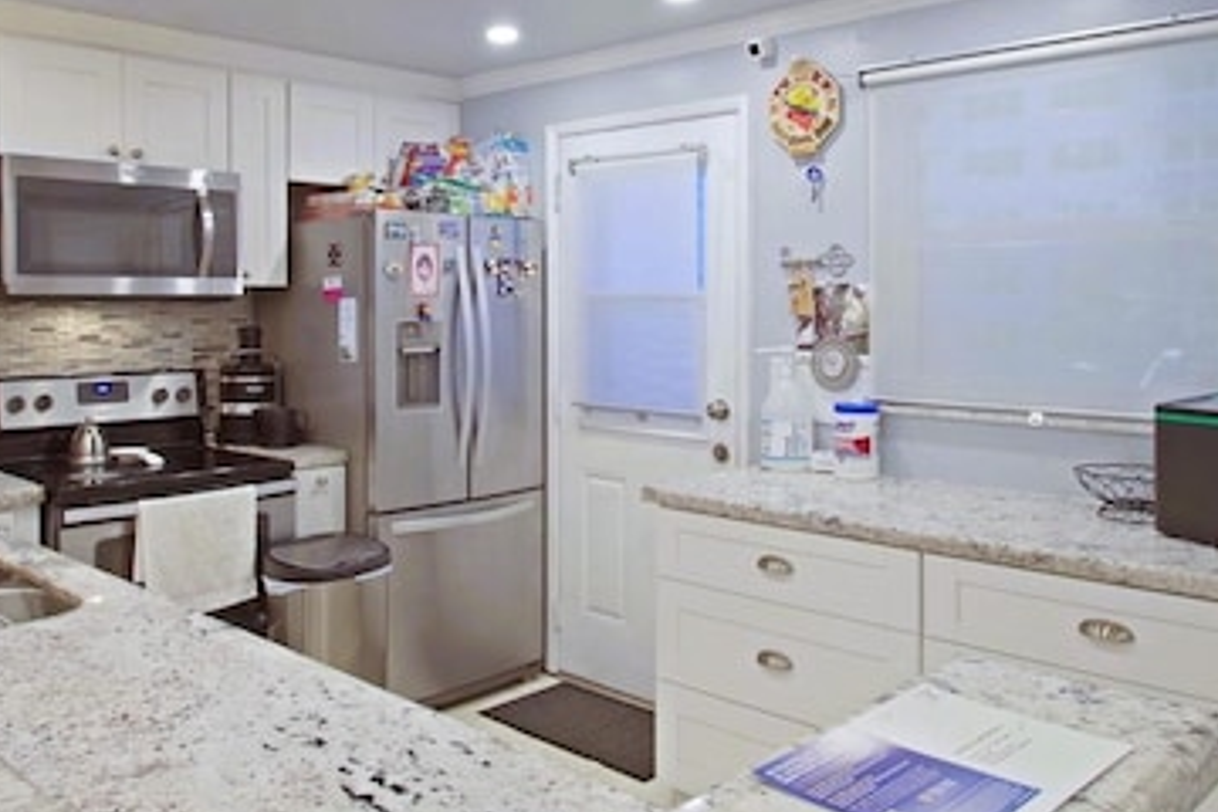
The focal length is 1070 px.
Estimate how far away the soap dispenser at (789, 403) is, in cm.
329.3
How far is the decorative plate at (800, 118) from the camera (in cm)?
333.4
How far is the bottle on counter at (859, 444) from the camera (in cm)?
305.3
